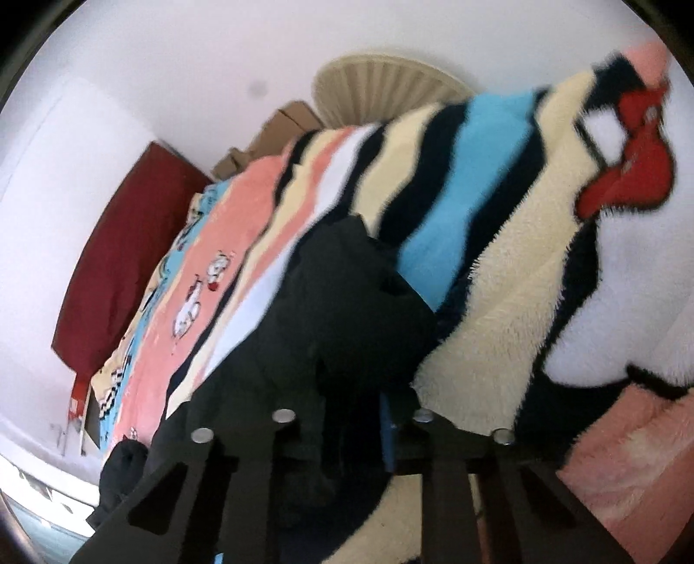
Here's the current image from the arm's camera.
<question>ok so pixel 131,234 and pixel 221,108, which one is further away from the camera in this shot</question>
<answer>That's pixel 131,234.</answer>
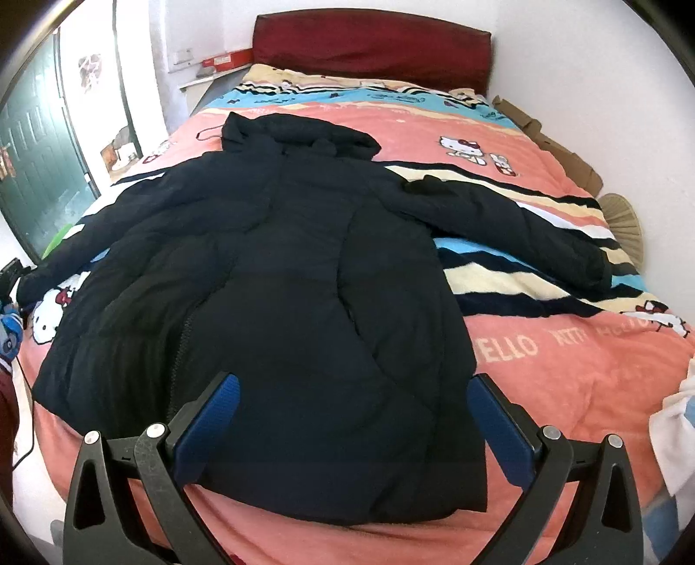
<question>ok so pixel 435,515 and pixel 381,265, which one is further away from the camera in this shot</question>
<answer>That's pixel 381,265.</answer>
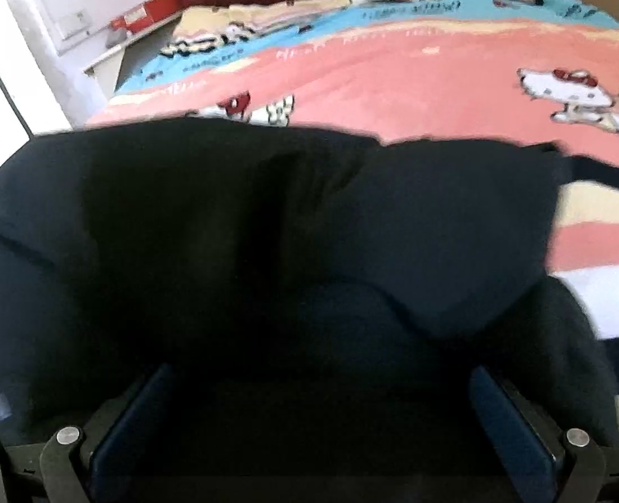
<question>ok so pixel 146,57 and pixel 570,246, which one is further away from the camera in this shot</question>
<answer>That's pixel 146,57.</answer>
